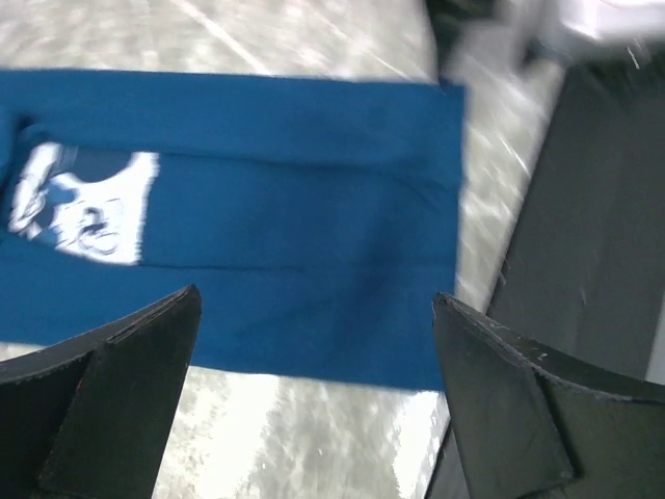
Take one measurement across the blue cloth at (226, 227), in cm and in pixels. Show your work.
Real span ≈ 25.4 cm
Endpoints: (220, 368), (233, 76)
Apparent span = √((233 − 220)² + (368 − 76)²) = 292 px
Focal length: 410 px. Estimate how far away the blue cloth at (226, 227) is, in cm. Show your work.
Distance from the camera = focal length × real span / apparent span = 410 × 25.4 / 292 = 35.7 cm
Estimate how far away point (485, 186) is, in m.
0.331
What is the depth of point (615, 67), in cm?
33.9
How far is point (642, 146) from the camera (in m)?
0.325
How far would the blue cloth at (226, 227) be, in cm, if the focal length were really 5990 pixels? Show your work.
Distance from the camera = focal length × real span / apparent span = 5990 × 25.4 / 292 = 521.0 cm
